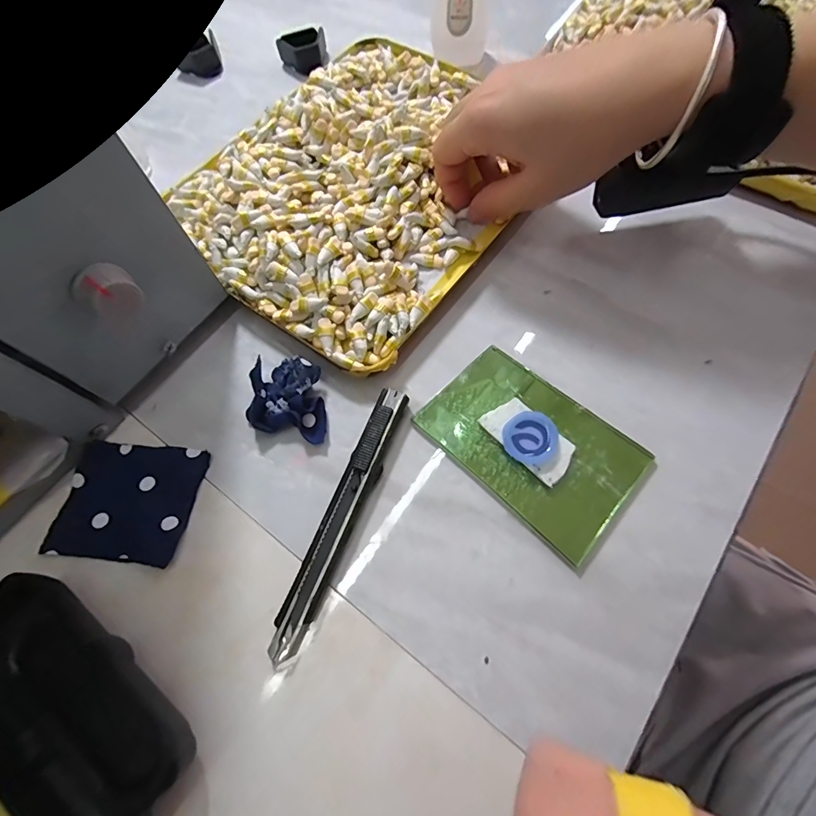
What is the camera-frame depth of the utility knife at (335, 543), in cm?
20.5
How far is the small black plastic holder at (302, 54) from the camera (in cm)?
34.8
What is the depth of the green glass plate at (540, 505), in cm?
21.5
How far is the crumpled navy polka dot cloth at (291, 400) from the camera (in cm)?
22.6
